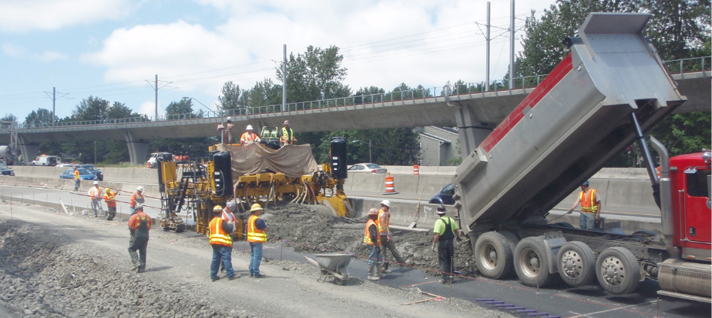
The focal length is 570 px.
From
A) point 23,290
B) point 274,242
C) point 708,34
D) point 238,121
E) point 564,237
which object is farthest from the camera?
point 238,121

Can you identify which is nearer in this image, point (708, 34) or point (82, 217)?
point (82, 217)

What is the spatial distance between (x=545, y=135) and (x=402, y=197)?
20.2 m

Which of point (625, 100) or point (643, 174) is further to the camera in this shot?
point (643, 174)

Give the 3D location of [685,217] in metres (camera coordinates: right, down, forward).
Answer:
(4.60, 0.82, 7.93)

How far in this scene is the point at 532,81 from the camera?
115ft

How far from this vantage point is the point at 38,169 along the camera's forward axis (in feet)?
178

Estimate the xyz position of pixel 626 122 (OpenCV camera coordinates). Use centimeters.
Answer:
(417, -56, 875)

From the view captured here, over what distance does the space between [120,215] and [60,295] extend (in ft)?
32.6

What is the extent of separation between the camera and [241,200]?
16.1m

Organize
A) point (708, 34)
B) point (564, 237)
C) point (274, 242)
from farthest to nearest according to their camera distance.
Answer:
1. point (708, 34)
2. point (274, 242)
3. point (564, 237)

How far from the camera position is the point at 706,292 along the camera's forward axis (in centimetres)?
735

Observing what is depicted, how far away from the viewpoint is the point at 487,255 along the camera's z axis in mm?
10734

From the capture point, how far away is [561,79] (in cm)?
870

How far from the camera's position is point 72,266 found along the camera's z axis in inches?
548

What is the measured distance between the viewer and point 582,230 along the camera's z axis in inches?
391

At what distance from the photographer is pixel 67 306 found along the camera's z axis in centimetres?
1116

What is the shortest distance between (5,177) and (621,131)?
47606mm

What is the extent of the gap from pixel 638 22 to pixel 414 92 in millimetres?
33633

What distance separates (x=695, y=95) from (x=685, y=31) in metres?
12.7

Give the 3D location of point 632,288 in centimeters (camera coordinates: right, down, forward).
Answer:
(396, 185, 815)

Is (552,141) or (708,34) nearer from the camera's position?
(552,141)

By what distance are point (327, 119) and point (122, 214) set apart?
30584mm
